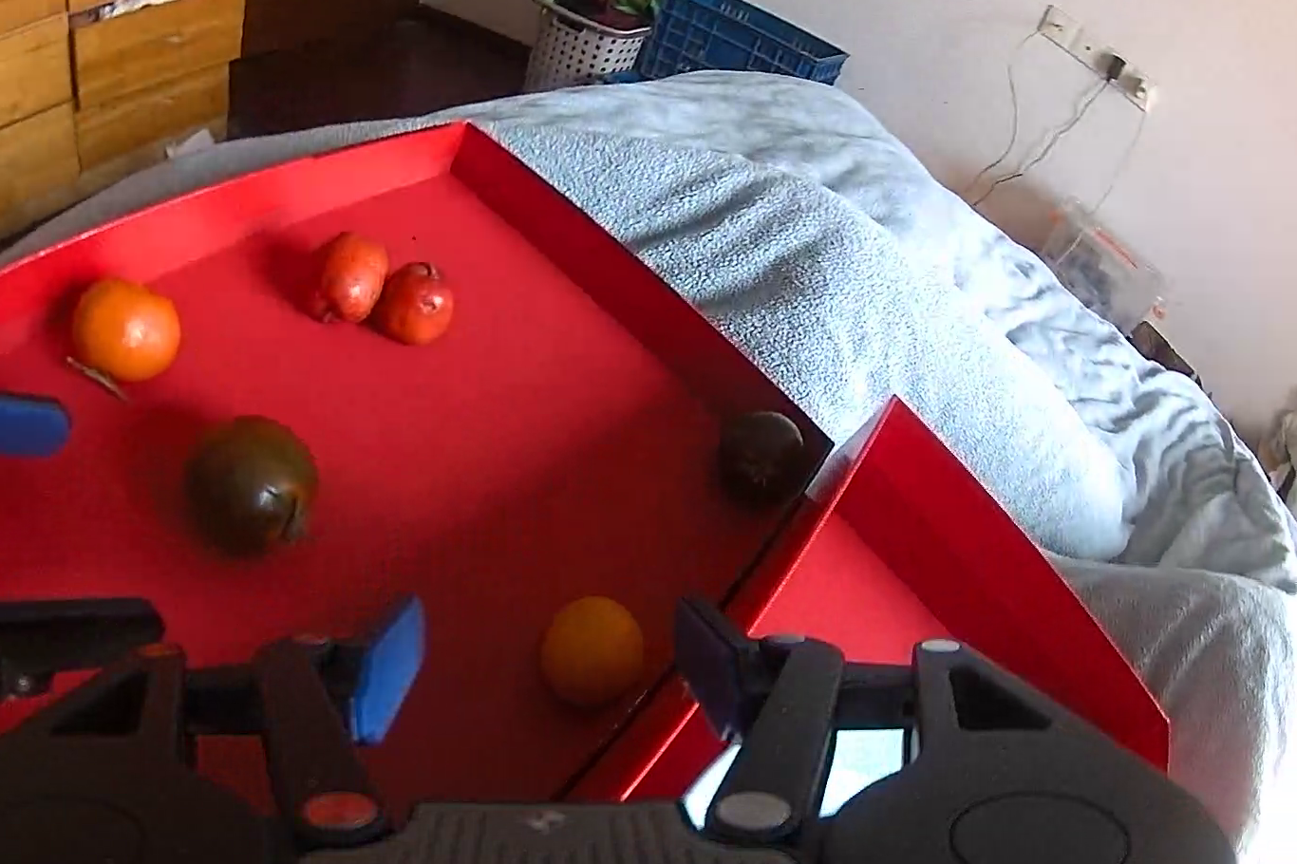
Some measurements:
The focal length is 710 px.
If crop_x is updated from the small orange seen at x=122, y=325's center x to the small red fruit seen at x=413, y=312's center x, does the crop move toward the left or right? Right.
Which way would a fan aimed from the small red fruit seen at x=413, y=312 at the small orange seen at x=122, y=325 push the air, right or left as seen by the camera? Left.
